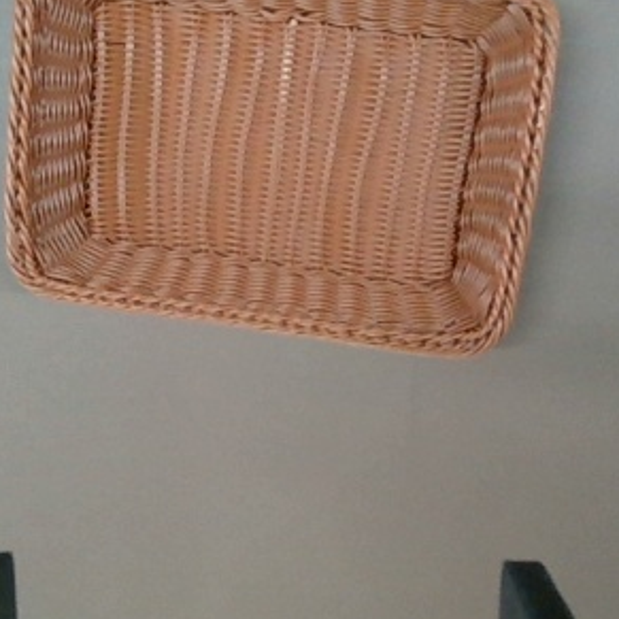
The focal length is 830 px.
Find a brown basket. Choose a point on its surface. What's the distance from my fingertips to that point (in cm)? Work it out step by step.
Where the fingertips would meet: at (259, 606), depth ≈ 16.4 cm
Brown basket: at (277, 137), depth ≈ 57.5 cm
Ahead = object depth - fingertip depth = 57.5 - 16.4 = 41.1 cm
Right of the fingertips ≈ -1.3 cm
Down from the fingertips ≈ -17.2 cm
Total distance = √(ahead² + right² + down²) = √(41.1² + (-1.3)² + (-17.2)²) = 44.6 cm
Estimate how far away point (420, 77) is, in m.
0.562
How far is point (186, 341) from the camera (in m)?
0.607
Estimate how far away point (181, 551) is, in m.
0.640
